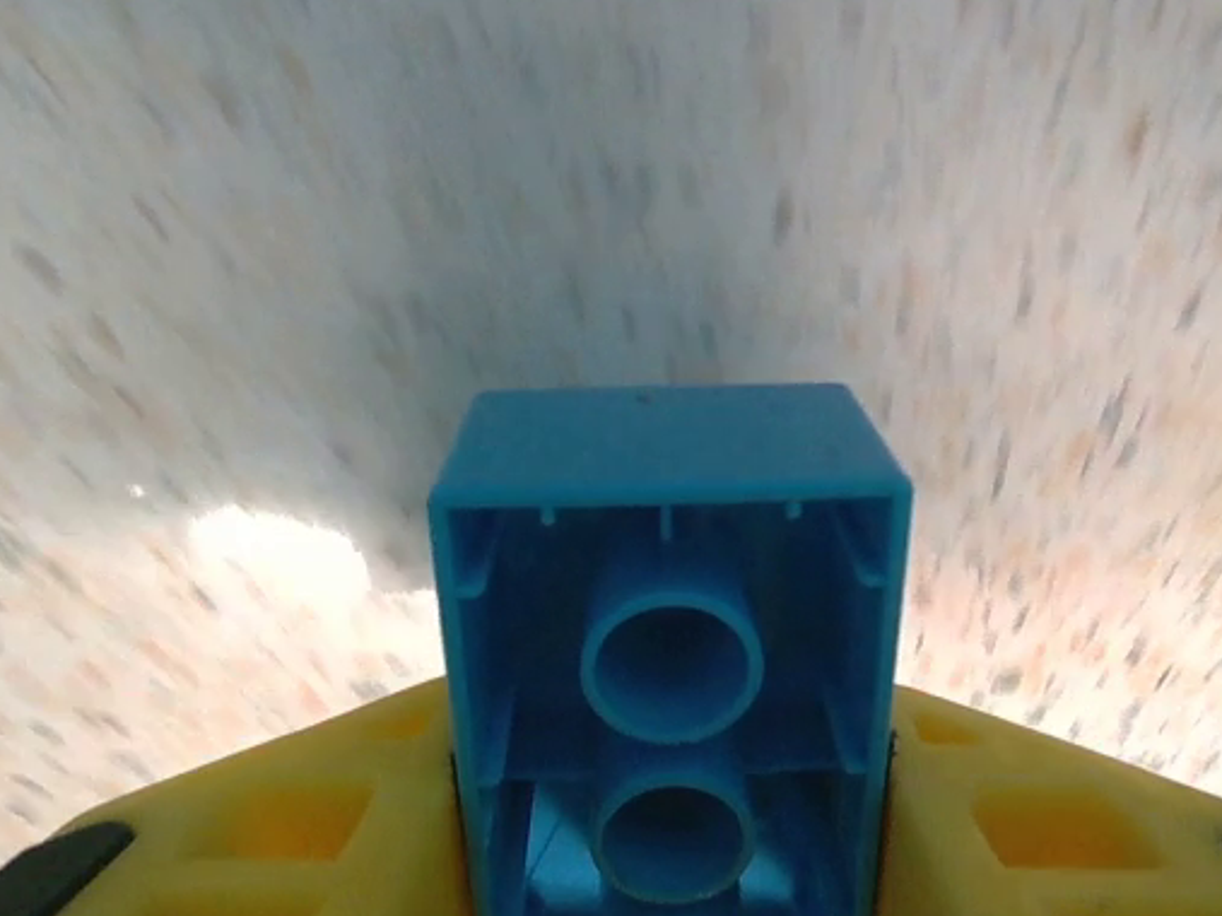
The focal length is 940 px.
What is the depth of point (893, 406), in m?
0.124
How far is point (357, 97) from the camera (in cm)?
10.6
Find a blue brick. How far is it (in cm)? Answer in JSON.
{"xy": [668, 562], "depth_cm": 7.2}
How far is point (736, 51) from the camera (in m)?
0.111
